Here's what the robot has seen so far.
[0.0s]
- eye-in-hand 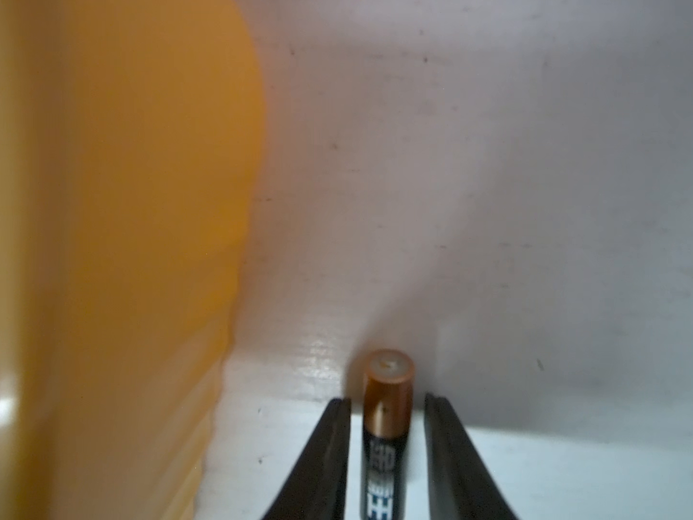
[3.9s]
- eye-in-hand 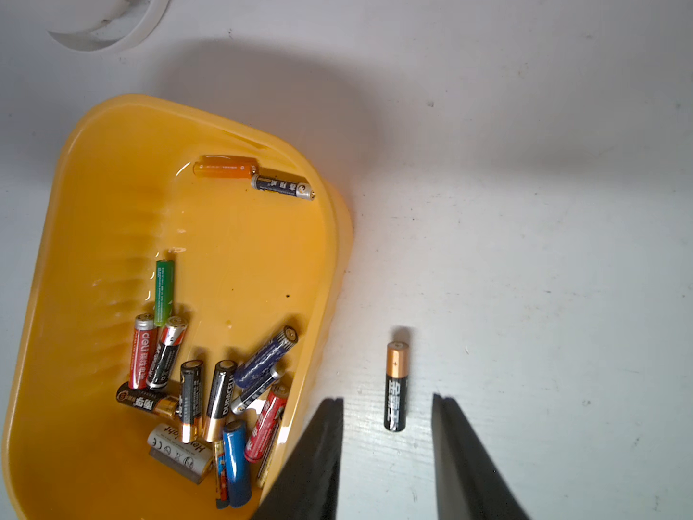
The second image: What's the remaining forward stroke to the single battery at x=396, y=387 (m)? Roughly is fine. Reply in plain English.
The single battery at x=396, y=387: 0.07 m.
